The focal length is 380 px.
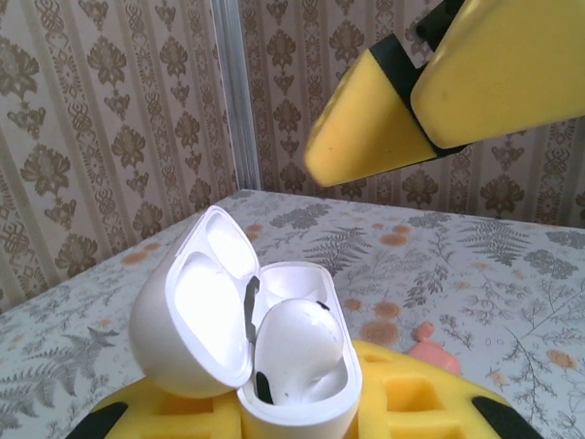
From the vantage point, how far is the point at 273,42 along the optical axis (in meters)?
0.762

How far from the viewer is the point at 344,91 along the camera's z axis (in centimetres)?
15.9

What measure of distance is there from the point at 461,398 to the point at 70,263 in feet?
2.066

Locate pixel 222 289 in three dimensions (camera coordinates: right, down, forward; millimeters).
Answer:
(-13, 13, 72)

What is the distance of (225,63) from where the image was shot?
805 millimetres

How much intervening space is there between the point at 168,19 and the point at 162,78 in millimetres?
104

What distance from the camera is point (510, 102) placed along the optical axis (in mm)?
74

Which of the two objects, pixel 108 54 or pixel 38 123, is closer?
pixel 38 123

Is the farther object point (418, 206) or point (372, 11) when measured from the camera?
point (418, 206)

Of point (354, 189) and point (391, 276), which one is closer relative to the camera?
point (391, 276)

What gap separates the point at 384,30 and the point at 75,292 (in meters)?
0.645

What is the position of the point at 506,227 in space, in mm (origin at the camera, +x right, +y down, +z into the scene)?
(335, 12, 589)

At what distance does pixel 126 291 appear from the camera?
20.21 inches

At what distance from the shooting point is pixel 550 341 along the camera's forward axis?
0.360 meters

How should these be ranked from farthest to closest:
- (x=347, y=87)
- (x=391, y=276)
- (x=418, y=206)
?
(x=418, y=206)
(x=391, y=276)
(x=347, y=87)

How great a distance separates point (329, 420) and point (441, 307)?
1.335 ft

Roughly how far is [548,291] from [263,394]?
48.1 cm

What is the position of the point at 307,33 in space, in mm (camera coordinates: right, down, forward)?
(29, -357, 721)

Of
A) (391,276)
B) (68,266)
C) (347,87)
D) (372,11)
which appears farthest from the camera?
(372,11)

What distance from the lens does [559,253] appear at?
0.502 metres

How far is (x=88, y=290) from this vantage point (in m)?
0.525

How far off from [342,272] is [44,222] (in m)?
0.427

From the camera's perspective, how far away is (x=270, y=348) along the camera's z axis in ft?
0.205
